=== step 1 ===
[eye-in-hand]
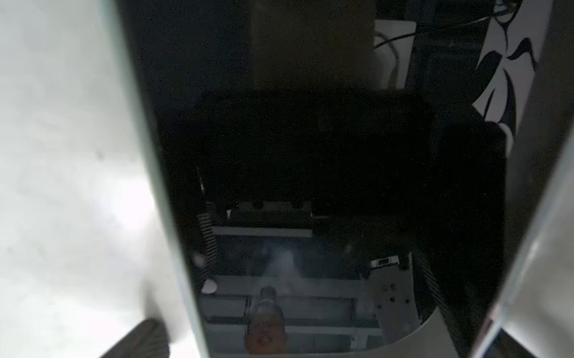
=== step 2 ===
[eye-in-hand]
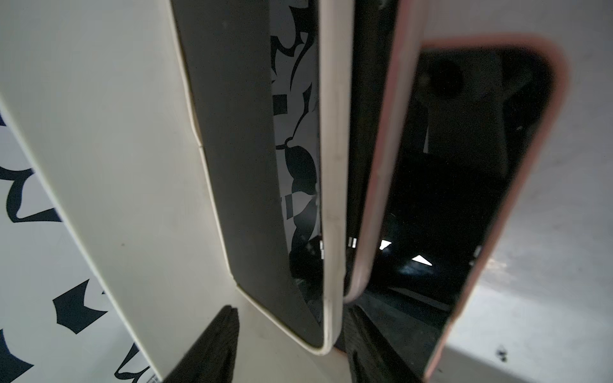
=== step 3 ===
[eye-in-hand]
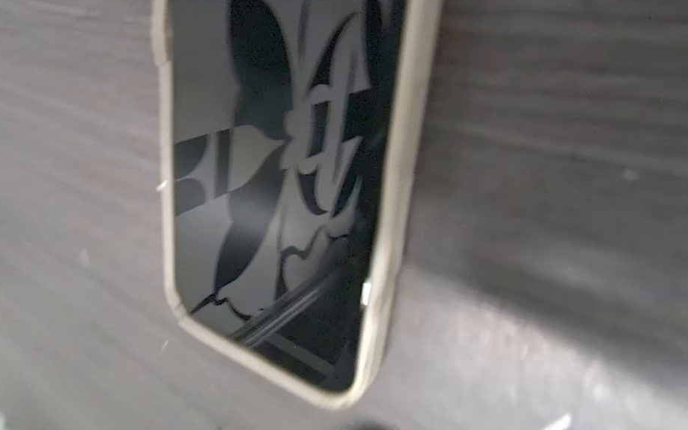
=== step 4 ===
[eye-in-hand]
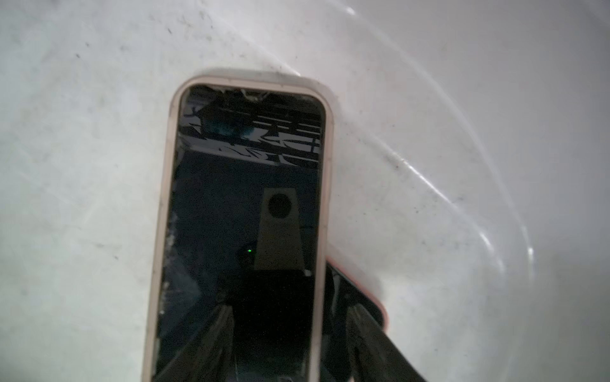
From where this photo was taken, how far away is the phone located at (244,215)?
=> 10.7 centimeters
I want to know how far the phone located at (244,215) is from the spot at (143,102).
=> 7.5 centimeters
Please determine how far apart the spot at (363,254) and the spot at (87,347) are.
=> 15.2 centimeters
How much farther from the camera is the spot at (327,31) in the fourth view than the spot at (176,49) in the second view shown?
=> 2.2 centimeters
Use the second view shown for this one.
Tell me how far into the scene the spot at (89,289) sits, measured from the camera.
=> 49.0 centimeters
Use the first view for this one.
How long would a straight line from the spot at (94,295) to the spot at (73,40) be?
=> 6.6 centimeters
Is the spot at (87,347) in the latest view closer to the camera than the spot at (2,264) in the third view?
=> yes
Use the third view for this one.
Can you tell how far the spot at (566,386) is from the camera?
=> 12.9 centimeters
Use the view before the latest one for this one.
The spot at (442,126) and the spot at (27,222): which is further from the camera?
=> the spot at (27,222)
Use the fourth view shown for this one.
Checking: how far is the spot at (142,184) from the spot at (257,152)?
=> 6.2 centimeters
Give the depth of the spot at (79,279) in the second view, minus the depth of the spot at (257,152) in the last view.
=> 36.3 centimeters
